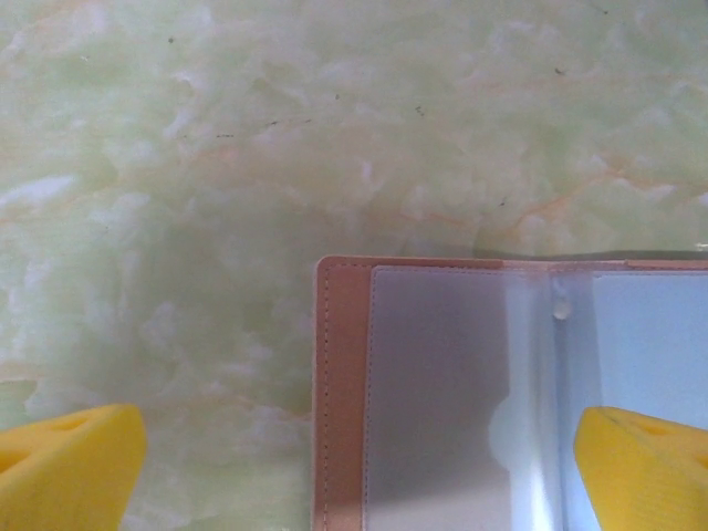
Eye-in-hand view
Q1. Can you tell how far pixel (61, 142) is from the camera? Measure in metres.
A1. About 0.145 metres.

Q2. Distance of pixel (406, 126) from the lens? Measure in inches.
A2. About 5.9 inches.

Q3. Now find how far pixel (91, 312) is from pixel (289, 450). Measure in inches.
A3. About 3.0 inches.

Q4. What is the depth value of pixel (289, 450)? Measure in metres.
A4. About 0.136 metres.

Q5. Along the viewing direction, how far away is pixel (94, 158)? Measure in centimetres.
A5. About 14.5 centimetres.

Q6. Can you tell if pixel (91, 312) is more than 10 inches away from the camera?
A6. No.

